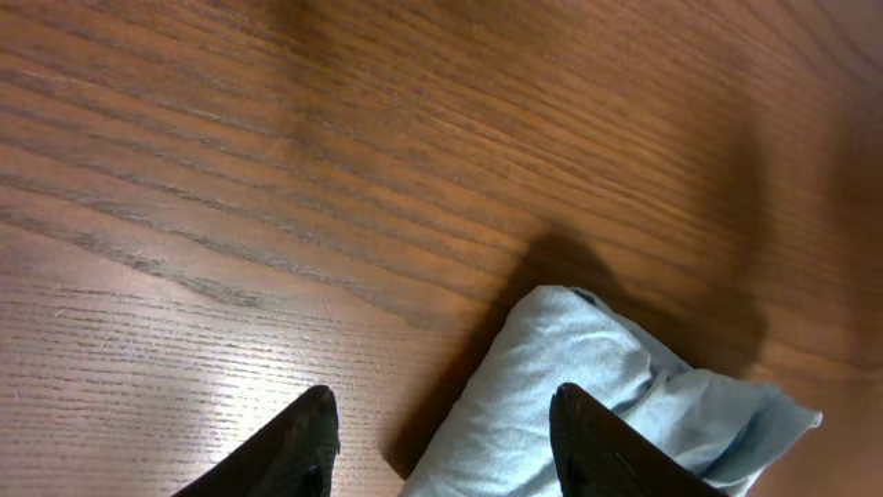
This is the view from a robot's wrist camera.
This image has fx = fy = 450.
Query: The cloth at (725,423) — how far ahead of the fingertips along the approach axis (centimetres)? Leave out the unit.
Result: 10.4
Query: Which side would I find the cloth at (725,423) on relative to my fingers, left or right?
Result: right
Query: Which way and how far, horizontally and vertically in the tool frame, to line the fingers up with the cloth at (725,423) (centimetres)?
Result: 15.2 right; 11.8 down
